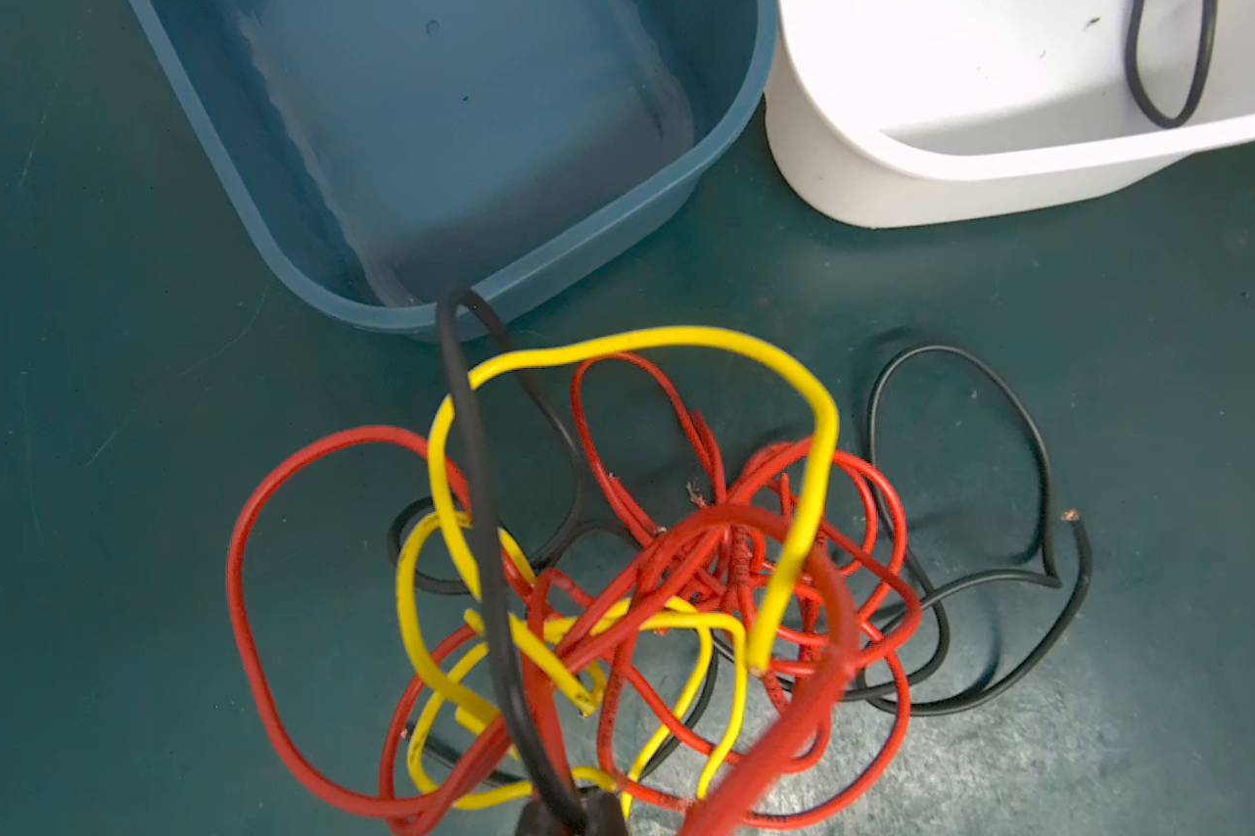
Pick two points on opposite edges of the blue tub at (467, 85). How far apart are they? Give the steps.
Actual span ≈ 16.1 cm
Opposite edges: (190, 118), (748, 118)
Span in the image = 748 − 190 = 558 px
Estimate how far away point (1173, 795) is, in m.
0.224
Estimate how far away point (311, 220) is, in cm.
24.2
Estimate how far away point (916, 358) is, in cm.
24.0
